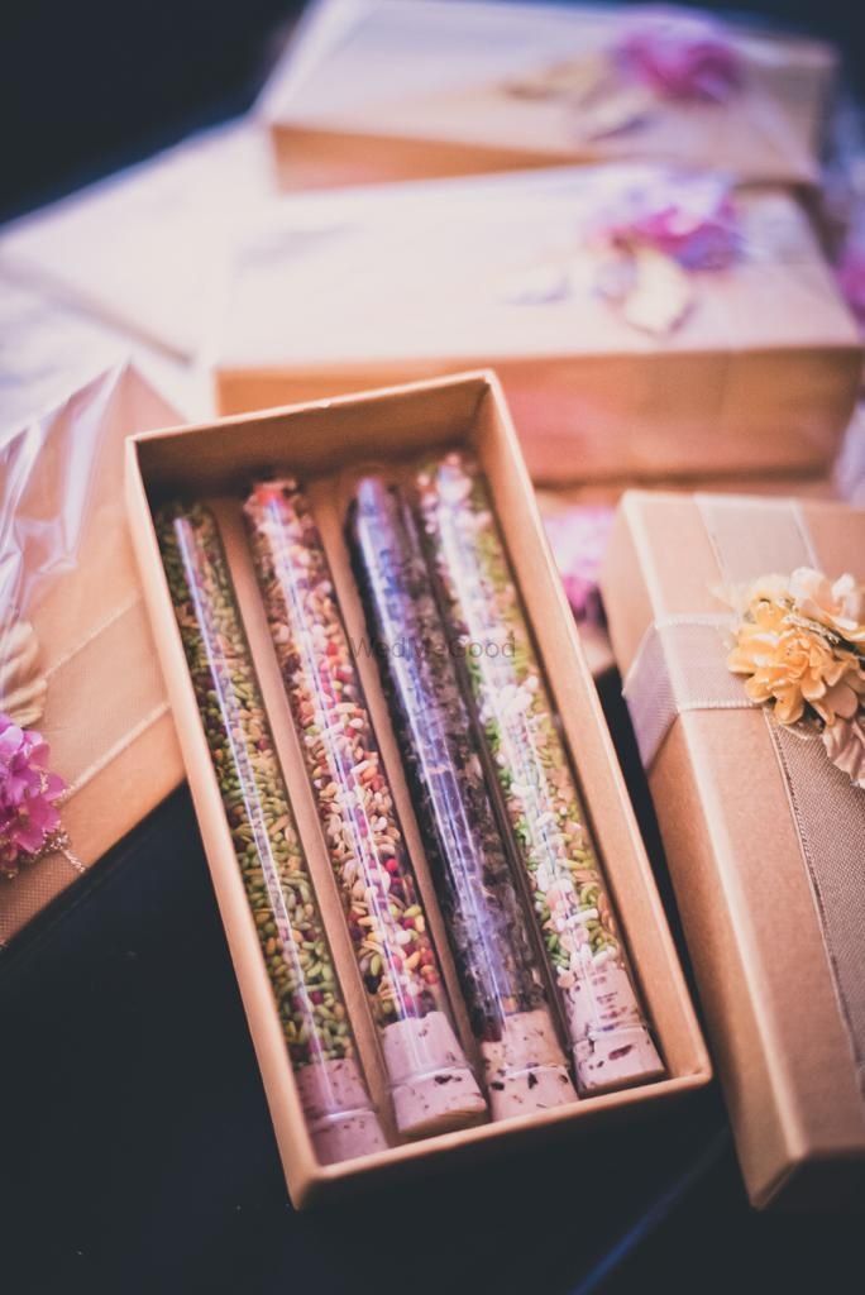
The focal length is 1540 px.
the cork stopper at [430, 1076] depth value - 12 inches
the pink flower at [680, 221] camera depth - 16 inches
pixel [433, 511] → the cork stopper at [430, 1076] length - 5 inches
